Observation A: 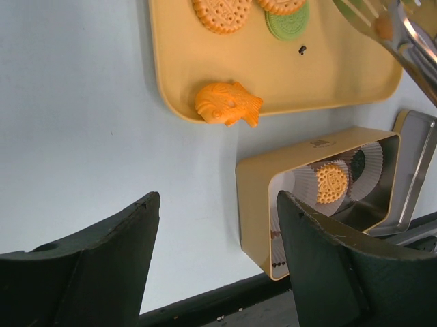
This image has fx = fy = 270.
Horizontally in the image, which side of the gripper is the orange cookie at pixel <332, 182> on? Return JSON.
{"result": "right"}
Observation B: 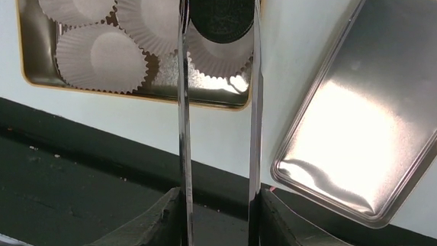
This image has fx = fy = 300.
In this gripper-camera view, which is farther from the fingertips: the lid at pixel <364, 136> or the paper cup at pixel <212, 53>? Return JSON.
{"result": "lid"}
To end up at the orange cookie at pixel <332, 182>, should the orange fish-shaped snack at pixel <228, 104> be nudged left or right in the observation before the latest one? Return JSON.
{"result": "right"}
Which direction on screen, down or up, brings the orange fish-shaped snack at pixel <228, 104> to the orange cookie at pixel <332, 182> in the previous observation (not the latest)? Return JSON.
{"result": "down"}
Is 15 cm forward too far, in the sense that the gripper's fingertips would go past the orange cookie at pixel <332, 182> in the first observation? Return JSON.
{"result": true}
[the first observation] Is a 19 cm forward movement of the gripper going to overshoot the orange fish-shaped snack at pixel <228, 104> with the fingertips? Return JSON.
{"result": true}
